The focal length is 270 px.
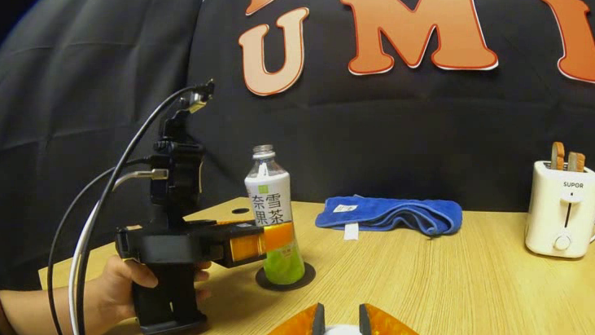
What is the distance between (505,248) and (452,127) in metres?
0.313

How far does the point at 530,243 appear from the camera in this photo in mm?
273

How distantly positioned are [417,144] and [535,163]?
0.922ft

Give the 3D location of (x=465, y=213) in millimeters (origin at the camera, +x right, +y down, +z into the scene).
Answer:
(399, 117, 514)

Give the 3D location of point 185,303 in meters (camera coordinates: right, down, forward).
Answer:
(-0.124, 0.153, 0.217)

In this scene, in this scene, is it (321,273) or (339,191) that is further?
(339,191)

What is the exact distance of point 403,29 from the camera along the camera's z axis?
0.492m

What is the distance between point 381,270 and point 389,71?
0.486 metres

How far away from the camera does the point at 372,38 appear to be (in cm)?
54.5

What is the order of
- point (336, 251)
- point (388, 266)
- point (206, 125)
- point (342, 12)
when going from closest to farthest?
point (388, 266) < point (336, 251) < point (342, 12) < point (206, 125)

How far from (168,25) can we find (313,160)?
95.7cm

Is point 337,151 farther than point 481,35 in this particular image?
Yes

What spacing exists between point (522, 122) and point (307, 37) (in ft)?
1.930

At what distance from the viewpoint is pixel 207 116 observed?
95.5cm

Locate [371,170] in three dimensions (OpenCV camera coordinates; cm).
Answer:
(18.7, 0.8, 63.9)

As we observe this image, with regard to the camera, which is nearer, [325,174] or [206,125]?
[325,174]

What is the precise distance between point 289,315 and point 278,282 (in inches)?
3.17

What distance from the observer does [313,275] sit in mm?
362

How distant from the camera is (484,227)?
423 mm

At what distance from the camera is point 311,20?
0.618 metres

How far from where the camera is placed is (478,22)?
376 millimetres

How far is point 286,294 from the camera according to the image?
1.028ft

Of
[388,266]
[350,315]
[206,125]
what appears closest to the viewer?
[350,315]
